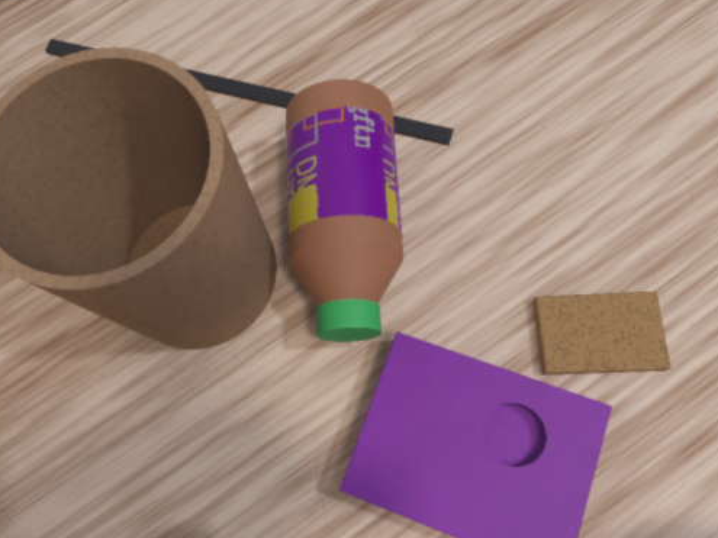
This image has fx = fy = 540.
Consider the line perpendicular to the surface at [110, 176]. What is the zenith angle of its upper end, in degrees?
88
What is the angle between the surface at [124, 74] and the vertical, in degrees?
1
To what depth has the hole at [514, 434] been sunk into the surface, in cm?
0.8
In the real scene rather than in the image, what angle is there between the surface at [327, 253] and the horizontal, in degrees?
36
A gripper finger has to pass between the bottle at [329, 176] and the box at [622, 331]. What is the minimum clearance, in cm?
7.0
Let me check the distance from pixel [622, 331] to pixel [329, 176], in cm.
15.9
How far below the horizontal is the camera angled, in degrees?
70
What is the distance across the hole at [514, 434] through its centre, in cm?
2.8
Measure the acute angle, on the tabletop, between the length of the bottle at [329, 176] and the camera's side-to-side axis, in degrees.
87
